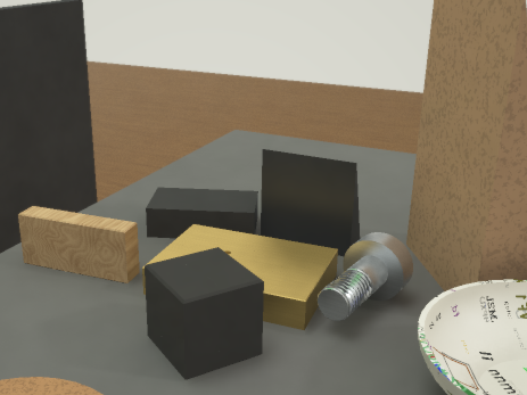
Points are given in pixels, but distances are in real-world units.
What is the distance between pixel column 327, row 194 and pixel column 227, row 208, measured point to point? roughly 73 millimeters
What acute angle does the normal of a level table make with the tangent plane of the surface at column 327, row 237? roughly 0 degrees
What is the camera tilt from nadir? roughly 69 degrees
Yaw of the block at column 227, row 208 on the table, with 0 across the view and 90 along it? roughly 3 degrees
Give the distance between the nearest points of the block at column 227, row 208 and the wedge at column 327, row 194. roughly 4 millimeters
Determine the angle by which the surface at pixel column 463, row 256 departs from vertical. roughly 0 degrees
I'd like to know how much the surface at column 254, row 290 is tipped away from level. roughly 89 degrees
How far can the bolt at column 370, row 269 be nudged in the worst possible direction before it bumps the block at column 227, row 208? roughly 83 millimeters
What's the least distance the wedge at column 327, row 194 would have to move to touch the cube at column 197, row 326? roughly 108 millimeters
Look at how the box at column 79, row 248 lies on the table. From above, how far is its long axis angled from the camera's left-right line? roughly 18 degrees
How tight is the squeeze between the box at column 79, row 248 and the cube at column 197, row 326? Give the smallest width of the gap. roughly 61 millimeters
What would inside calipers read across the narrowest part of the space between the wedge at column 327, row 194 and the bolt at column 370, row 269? roughly 33 millimeters
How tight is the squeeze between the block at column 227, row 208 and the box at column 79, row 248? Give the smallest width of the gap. roughly 53 millimeters
